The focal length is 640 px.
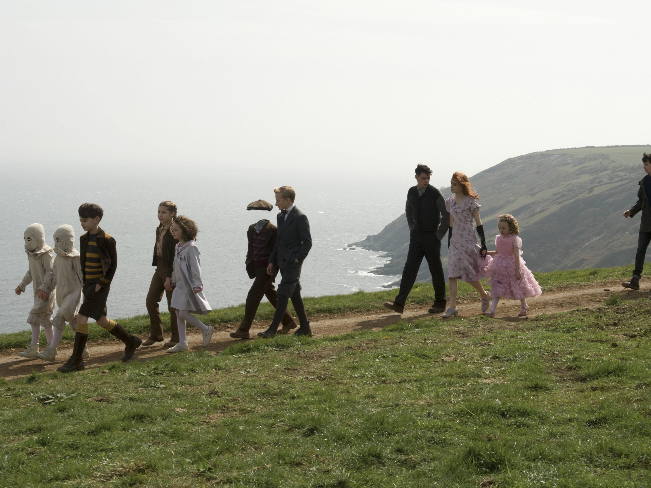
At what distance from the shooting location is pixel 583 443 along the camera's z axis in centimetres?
561

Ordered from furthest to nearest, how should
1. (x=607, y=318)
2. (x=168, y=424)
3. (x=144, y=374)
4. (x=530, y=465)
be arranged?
(x=607, y=318), (x=144, y=374), (x=168, y=424), (x=530, y=465)

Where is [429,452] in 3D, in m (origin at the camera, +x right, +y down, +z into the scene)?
(0.94, 1.89, 5.80)

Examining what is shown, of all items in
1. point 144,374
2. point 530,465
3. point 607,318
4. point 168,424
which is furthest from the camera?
point 607,318

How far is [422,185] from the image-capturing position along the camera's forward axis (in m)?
12.7

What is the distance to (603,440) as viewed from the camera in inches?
221

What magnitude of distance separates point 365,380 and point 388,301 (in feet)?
22.4

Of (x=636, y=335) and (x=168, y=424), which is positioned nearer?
(x=168, y=424)

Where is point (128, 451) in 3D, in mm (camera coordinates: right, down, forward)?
(-1824, 1924, 6100)

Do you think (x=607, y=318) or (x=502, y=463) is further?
(x=607, y=318)

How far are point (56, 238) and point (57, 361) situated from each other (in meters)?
2.12

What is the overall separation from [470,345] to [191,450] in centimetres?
516

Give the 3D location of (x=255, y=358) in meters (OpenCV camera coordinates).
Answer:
(-1.07, 1.77, 10.04)

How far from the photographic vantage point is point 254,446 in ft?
20.2

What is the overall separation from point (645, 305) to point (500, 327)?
2.93m

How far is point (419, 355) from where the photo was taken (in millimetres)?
9425

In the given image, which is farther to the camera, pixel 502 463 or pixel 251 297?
pixel 251 297

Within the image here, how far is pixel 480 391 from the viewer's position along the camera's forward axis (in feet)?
24.3

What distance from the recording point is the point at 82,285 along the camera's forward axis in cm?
1067

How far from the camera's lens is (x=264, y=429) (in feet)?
21.8

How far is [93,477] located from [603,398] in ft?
16.6

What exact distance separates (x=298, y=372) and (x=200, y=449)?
2992 millimetres

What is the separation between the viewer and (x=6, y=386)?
8.93m
